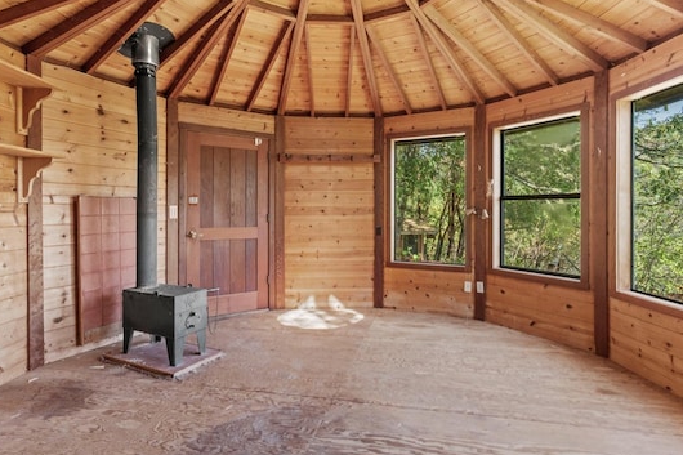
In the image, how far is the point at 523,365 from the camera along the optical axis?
3.08 m

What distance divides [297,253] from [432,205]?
170 cm

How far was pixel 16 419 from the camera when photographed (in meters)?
2.36

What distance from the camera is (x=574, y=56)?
322cm

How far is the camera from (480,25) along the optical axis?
3.31 meters

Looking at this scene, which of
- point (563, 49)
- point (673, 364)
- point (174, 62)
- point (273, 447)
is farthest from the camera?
point (174, 62)

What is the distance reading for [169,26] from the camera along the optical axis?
10.9ft

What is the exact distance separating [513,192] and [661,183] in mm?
1324

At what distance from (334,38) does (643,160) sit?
9.23 ft

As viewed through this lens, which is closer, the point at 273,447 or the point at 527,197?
the point at 273,447

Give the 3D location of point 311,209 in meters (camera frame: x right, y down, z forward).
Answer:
(-0.36, -0.22, 4.83)

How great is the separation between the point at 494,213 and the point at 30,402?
403 cm

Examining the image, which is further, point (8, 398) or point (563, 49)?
point (563, 49)

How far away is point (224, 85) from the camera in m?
4.27

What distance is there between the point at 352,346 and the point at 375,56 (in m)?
2.82

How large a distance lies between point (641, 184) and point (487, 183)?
1.39m

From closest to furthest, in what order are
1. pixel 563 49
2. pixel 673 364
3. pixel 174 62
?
pixel 673 364 < pixel 563 49 < pixel 174 62

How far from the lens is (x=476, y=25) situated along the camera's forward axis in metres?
3.32

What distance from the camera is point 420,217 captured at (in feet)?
15.7

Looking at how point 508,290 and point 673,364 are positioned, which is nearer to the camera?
point 673,364

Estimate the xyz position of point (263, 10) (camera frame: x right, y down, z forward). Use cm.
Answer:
(-63, -175, 325)

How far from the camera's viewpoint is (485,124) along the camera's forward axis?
4.22 metres

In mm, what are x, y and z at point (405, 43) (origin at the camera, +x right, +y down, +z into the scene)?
(609, -1749, 3785)
